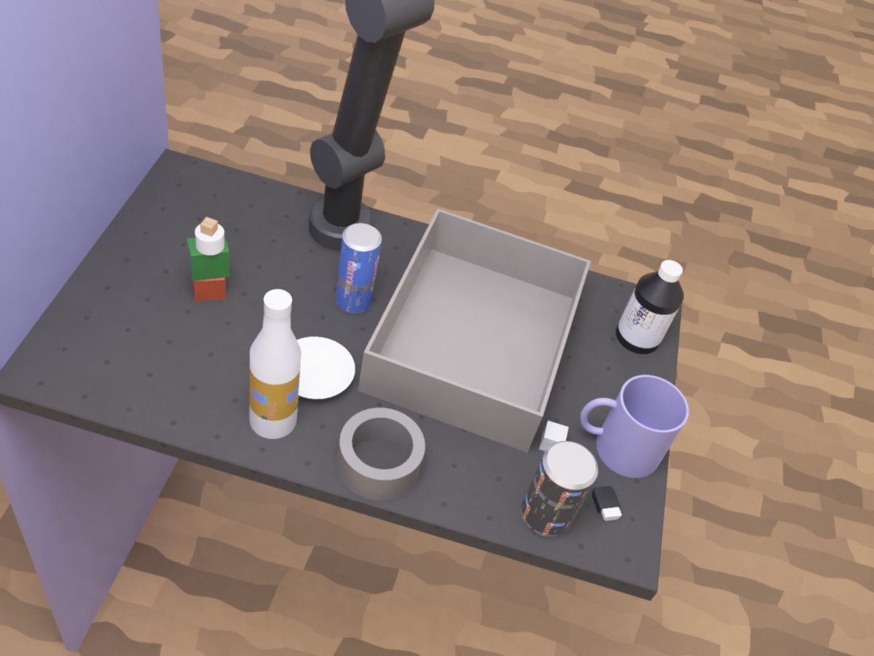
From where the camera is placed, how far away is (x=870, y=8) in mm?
4094

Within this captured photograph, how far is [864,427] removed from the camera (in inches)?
97.13

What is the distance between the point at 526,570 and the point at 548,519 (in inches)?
38.86

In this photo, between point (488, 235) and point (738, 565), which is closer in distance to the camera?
point (488, 235)

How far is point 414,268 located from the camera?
4.341 feet

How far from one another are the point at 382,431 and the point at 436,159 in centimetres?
186.8

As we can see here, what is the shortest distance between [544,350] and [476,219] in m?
1.483

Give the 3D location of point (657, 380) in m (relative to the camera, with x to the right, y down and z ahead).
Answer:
(0.286, 0.068, 1.190)

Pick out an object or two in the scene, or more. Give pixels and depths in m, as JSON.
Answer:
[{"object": "bottle", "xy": [651, 309], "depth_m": 1.289}]

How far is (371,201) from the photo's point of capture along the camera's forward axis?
108.02 inches

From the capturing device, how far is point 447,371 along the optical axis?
1276 millimetres

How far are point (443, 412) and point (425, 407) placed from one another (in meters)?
0.025

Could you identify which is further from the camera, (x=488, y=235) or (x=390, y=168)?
(x=390, y=168)

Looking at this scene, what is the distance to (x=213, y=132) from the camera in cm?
283.6

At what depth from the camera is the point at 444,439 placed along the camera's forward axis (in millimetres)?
1204

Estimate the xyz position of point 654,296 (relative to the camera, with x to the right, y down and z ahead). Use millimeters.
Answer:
(304, -44, 1280)

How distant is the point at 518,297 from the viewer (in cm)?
139.1

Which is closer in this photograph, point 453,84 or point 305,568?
point 305,568
